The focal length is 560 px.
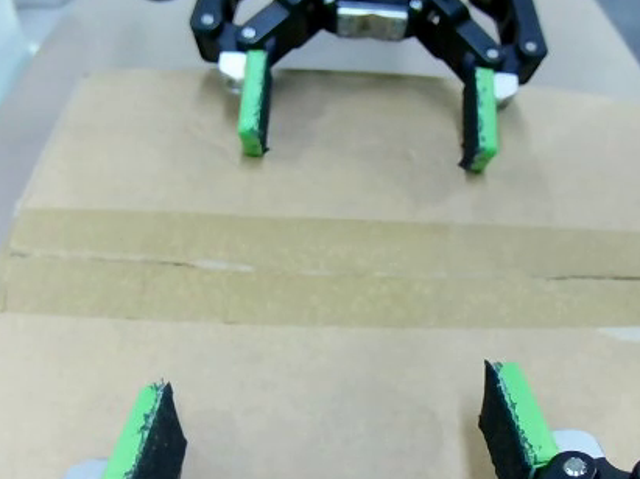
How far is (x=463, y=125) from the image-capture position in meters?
0.23

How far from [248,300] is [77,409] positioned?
0.215 ft

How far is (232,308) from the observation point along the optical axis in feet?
0.60

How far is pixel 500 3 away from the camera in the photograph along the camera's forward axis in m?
0.24

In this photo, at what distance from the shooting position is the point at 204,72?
269 millimetres

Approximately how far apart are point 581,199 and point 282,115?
0.446 ft

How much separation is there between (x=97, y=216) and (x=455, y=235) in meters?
0.14

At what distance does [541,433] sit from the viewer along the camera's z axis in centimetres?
10.8

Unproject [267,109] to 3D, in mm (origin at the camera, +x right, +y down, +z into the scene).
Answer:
(-21, -52, 224)

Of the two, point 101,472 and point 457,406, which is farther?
point 457,406

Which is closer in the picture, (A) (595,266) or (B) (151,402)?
(B) (151,402)

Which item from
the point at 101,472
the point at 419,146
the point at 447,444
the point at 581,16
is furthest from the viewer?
the point at 581,16

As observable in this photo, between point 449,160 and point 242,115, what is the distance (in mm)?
88

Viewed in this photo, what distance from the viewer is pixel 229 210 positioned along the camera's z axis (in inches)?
8.25

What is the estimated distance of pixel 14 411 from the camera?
0.495 ft

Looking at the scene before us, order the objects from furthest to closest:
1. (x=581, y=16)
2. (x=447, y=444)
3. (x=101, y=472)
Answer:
1. (x=581, y=16)
2. (x=447, y=444)
3. (x=101, y=472)

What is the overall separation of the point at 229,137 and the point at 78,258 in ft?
0.28

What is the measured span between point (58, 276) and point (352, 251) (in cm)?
10.5

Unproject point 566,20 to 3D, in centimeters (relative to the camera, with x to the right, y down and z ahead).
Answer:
(27.8, -24.8, 56.9)

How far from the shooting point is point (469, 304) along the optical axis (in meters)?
0.19

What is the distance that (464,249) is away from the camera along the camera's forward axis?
20.4cm

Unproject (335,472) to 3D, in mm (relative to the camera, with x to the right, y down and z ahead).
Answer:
(5, 64, 148)
